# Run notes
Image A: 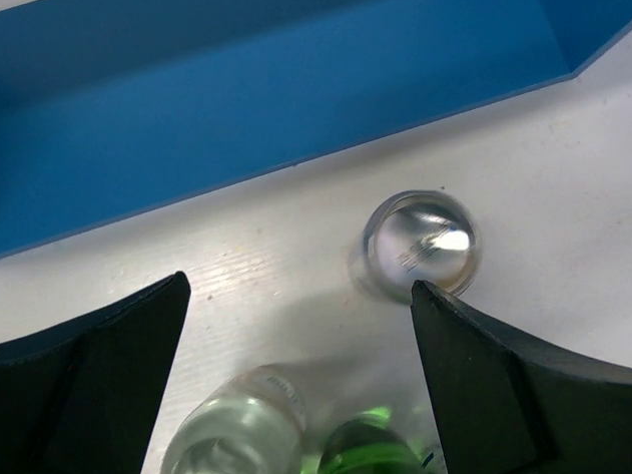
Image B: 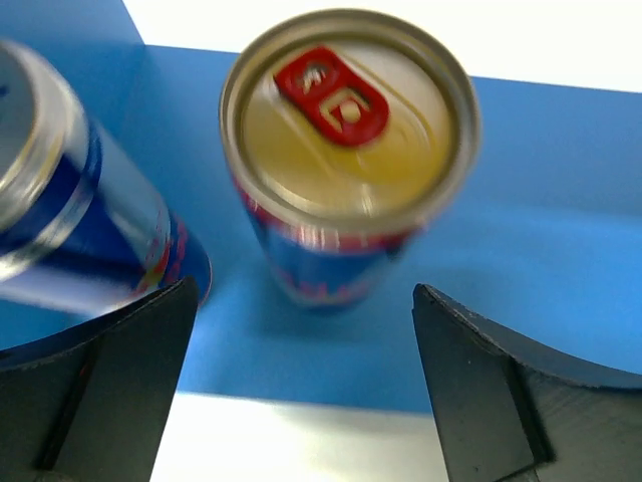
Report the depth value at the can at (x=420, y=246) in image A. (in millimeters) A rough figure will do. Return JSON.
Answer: {"value_mm": 156}
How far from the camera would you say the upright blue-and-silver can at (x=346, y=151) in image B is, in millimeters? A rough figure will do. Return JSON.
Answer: {"value_mm": 75}
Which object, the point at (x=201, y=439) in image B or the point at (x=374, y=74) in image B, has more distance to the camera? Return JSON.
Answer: {"value": "point at (x=201, y=439) in image B"}
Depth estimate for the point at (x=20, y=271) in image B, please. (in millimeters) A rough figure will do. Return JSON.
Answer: {"value_mm": 80}
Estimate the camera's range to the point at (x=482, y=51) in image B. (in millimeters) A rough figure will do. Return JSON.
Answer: {"value_mm": 261}
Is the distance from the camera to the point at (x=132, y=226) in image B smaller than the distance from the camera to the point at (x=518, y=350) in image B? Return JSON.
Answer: {"value": false}
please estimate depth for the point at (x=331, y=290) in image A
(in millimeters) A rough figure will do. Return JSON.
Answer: {"value_mm": 298}
